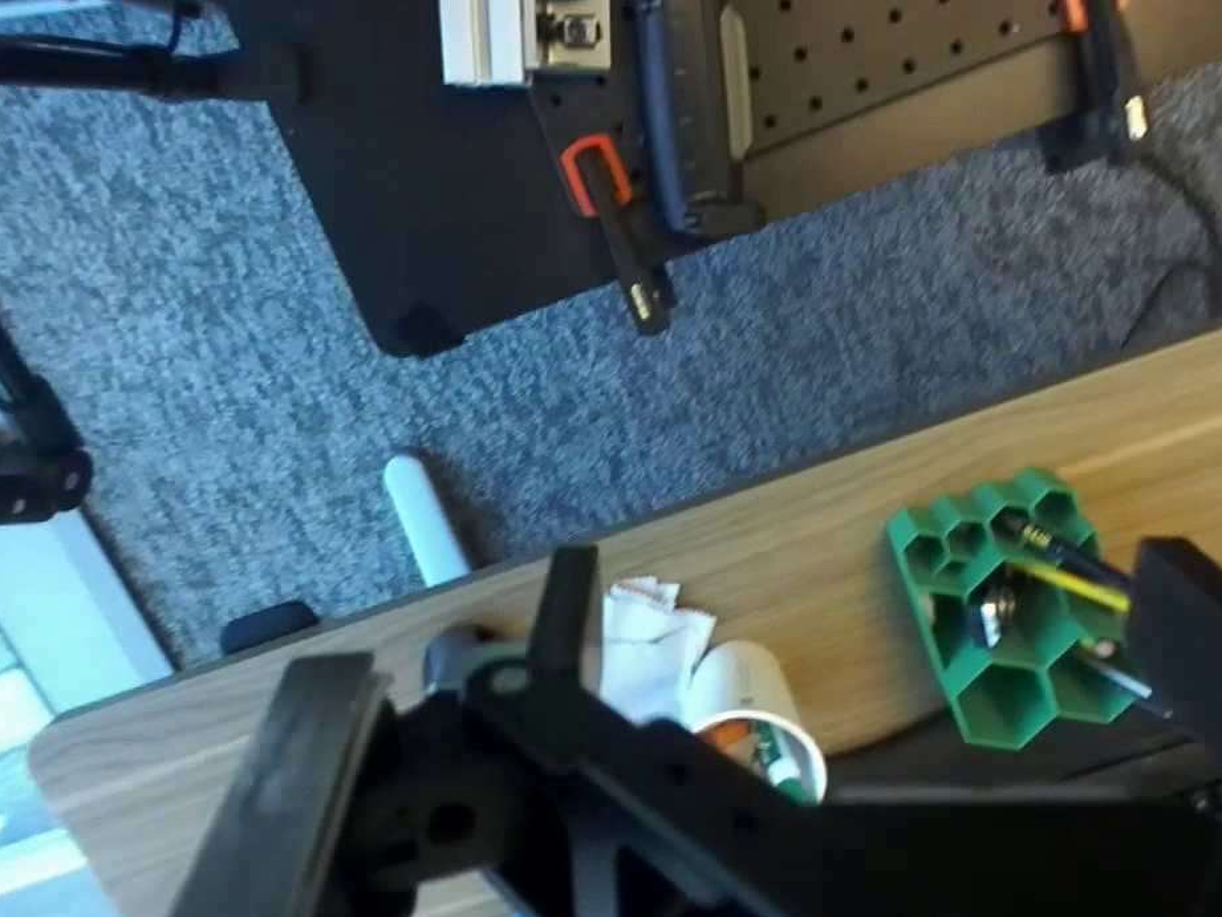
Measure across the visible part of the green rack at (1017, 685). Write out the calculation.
Real size ~ 13.8 cm
Edge pixels: (976, 488), (1051, 719)
Size in the image = sqrt((1051 - 976)**2 + (719 - 488)**2) = 243 px
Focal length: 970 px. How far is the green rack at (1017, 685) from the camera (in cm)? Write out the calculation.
Depth = focal length * real size / size in the image = 970 * 13.8 / 243 = 55.1 cm
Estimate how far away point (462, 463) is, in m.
1.395
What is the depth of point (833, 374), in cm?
132.9
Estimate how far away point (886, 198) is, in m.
1.258
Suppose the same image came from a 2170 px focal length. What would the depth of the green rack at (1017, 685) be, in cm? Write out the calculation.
Depth = focal length * real size / size in the image = 2170 * 13.8 / 243 = 123.2 cm
